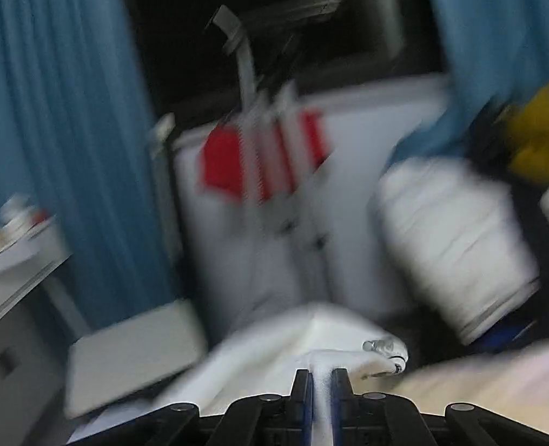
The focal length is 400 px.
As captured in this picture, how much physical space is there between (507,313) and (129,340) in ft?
3.282

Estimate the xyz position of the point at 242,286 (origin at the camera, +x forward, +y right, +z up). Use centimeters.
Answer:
(148.4, -12.1, -22.9)

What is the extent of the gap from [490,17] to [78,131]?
1.449 metres

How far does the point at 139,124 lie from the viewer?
4.319ft

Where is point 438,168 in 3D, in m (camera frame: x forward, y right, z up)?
(0.965, 0.408, 0.148)

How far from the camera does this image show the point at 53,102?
1.359 metres

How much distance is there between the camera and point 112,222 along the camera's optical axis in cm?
145.0

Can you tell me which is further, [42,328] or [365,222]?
[42,328]

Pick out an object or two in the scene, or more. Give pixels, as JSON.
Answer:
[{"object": "white garment", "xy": [263, 365]}]

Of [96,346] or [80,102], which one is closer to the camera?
[96,346]

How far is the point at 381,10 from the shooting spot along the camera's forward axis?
1.286m

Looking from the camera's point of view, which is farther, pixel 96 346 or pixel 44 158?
pixel 44 158

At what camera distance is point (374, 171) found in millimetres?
1312

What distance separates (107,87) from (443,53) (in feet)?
3.807

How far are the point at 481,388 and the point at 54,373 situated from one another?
1.928 m

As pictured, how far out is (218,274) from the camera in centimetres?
150.0

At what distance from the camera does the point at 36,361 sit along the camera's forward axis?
5.176ft

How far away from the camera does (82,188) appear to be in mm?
1468
